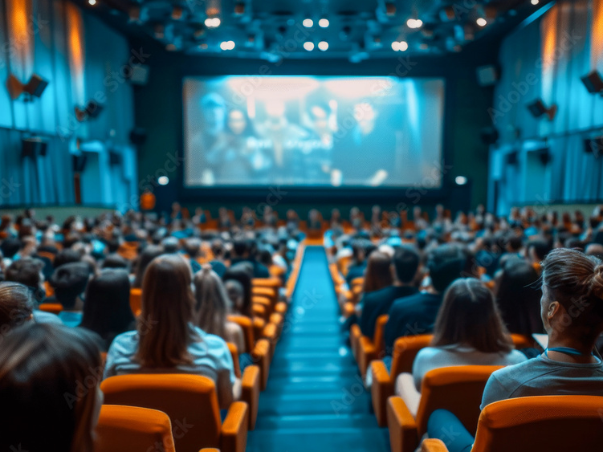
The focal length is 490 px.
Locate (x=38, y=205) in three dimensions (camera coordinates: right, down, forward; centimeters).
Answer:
(-603, -48, 1144)

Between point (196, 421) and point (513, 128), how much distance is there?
49.8 ft

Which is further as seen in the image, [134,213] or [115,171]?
[115,171]

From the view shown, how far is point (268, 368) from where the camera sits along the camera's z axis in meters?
3.78

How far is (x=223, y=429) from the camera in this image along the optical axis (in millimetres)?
2067

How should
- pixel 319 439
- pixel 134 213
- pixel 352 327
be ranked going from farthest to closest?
pixel 134 213 > pixel 352 327 > pixel 319 439

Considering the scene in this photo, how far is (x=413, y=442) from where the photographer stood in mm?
2082

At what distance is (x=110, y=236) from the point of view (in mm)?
7912

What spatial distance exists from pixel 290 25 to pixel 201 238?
23.5ft

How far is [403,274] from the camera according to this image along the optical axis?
3443mm

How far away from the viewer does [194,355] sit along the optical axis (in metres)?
2.12

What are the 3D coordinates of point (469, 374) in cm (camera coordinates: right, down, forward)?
(62, 55, 179)

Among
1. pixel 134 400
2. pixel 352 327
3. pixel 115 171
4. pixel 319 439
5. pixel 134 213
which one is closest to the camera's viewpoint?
pixel 134 400

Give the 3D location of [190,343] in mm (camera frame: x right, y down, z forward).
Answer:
(-480, 510, 2138)

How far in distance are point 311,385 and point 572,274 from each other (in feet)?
8.85

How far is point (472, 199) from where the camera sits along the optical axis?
1712 cm

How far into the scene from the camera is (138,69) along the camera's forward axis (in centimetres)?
1596

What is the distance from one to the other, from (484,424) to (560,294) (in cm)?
48

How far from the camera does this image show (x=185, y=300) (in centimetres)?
210

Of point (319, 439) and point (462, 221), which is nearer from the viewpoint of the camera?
point (319, 439)

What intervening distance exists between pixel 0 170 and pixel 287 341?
836cm

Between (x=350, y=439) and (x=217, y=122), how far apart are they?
578 inches
